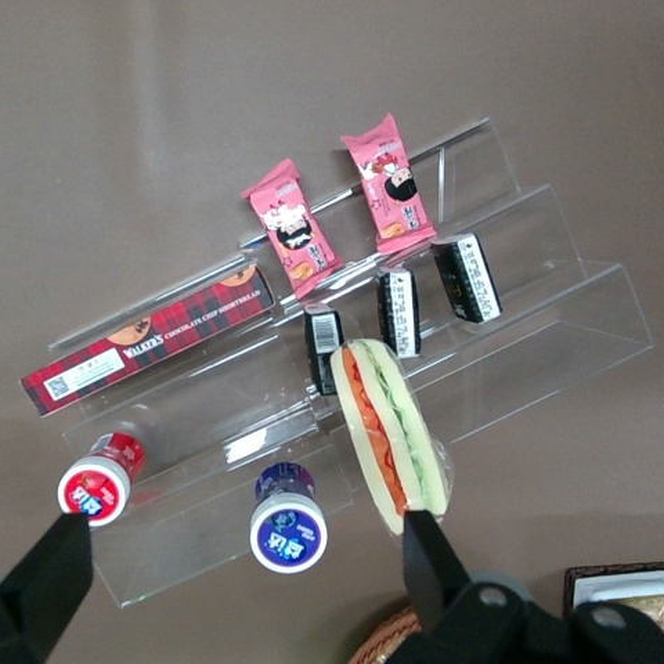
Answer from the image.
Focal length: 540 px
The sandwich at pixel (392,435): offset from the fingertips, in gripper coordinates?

Right 8.5 centimetres; down 4.9 centimetres; forward 22.5 centimetres

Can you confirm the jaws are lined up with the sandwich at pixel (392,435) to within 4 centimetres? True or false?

False

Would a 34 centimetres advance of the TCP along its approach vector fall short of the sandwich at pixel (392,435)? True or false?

False

